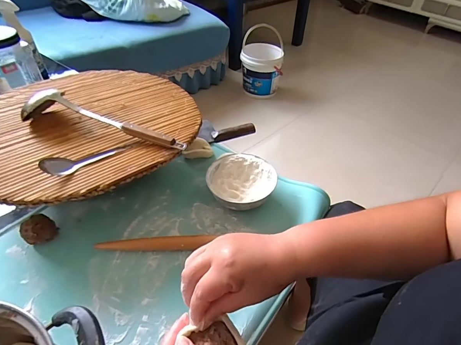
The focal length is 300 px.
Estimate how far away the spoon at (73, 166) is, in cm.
50.6
